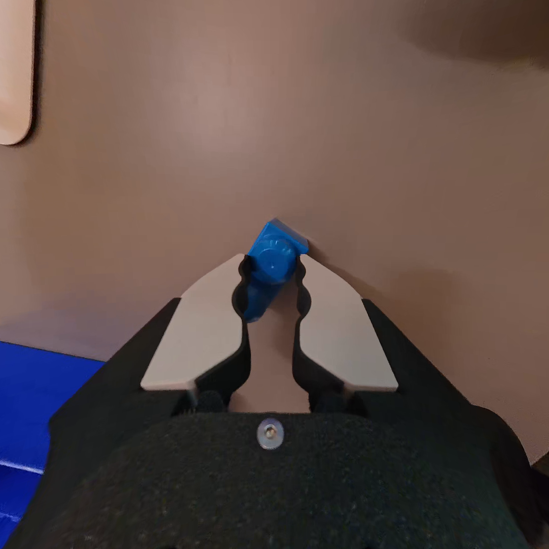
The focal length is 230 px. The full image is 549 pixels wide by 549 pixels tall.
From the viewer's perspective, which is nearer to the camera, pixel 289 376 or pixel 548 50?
pixel 548 50

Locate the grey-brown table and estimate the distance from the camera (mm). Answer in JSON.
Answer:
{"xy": [386, 177], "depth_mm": 160}

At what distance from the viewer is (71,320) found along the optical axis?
0.761 feet

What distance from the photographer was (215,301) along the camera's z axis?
0.09 m

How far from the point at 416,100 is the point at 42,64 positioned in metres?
0.26

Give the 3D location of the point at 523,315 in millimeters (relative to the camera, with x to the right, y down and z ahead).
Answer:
(189, 31, 175)

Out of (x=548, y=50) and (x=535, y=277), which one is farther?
(x=535, y=277)

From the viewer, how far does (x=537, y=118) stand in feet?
0.46

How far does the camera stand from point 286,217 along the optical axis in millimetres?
177

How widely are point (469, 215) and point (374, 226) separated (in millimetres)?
62

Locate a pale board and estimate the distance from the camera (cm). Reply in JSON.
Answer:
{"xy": [12, 74], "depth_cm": 16.6}

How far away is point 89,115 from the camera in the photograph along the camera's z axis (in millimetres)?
172

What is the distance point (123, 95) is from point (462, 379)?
13.69 inches

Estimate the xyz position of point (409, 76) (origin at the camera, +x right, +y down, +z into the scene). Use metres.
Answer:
(0.083, -0.122, 0.142)

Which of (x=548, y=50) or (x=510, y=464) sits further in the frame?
(x=510, y=464)

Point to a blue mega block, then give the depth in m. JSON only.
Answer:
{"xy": [275, 252], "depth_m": 0.128}

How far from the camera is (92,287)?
218mm

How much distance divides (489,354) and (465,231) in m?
0.11

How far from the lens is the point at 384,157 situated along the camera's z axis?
15.7 cm

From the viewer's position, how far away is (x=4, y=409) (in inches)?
7.07
